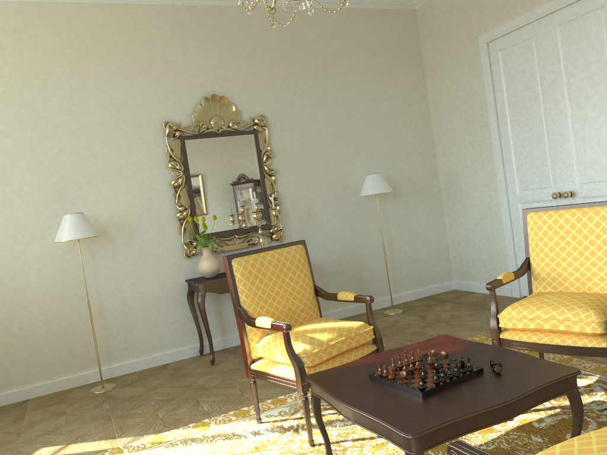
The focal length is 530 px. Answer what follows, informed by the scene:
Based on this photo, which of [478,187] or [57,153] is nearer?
[57,153]

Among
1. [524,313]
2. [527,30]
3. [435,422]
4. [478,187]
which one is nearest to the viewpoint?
[435,422]

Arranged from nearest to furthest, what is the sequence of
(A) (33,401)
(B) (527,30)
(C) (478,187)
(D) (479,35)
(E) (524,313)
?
(E) (524,313), (A) (33,401), (B) (527,30), (D) (479,35), (C) (478,187)

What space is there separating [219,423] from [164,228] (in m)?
2.29

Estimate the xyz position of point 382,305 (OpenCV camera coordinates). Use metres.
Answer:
(0.92, 0.92, 6.13)

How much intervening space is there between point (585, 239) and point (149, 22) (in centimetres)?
429

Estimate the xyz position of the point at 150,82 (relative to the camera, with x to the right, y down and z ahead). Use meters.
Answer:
(-1.49, -1.42, 5.12)

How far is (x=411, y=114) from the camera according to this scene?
6387 millimetres

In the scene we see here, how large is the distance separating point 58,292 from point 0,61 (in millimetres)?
2099

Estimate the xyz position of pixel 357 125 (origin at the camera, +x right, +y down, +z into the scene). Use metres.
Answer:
(0.62, -1.18, 6.07)

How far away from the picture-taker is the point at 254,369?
3.22m

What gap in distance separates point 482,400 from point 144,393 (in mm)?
3093

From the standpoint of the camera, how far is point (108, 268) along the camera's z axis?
493cm

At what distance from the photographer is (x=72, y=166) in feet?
15.8

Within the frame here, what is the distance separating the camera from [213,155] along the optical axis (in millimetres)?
5315

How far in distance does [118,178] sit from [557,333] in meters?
3.92

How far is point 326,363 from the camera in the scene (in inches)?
119

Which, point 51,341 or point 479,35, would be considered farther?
point 479,35

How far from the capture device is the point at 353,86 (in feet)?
19.9

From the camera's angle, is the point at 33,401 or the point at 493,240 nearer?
the point at 33,401

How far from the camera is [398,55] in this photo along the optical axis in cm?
632

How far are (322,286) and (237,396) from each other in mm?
2152

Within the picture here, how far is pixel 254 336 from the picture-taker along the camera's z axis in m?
3.30
